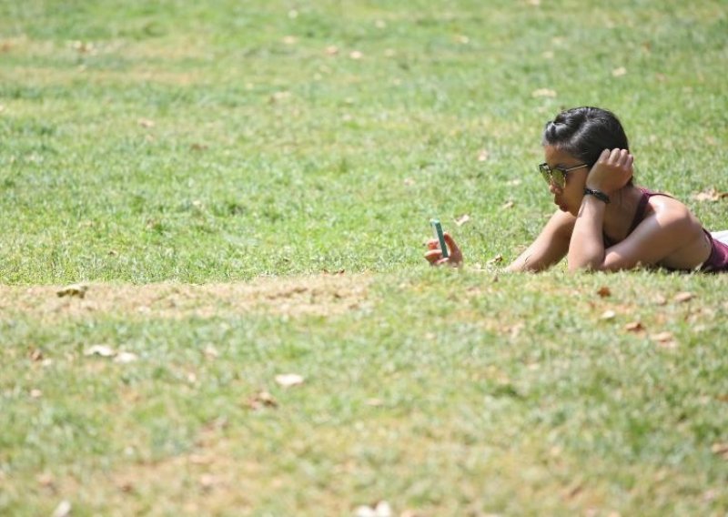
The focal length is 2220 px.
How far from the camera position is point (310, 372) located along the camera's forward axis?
32.3 ft

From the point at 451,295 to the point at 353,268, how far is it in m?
3.80

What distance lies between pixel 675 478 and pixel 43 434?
258 cm

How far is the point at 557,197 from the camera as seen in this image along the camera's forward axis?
12703 millimetres

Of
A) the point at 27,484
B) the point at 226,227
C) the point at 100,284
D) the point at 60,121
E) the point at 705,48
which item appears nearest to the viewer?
the point at 27,484

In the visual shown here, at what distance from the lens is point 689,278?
39.1ft

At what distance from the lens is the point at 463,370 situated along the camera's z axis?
9.85m

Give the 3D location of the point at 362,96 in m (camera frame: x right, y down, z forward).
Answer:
(-0.02, -1.92, 26.28)

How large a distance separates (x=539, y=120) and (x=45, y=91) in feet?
21.2

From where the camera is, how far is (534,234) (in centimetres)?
1706

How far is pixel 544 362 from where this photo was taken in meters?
9.99

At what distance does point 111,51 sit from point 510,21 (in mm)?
6057

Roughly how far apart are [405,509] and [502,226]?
9.59 m

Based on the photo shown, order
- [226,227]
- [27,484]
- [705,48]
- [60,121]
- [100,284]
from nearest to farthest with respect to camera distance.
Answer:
[27,484] → [100,284] → [226,227] → [60,121] → [705,48]

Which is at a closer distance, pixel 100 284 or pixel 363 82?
pixel 100 284

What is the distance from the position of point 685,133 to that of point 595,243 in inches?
381

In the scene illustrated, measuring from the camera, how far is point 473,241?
55.1 feet

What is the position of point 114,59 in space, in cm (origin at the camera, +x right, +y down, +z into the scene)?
(-338, -269, 3005)

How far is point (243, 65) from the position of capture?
97.8 feet

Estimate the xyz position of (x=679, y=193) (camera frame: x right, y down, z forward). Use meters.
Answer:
(2.59, -0.53, 18.25)

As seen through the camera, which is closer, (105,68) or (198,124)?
(198,124)

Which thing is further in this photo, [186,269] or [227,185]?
[227,185]

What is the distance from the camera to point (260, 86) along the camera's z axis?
2733cm
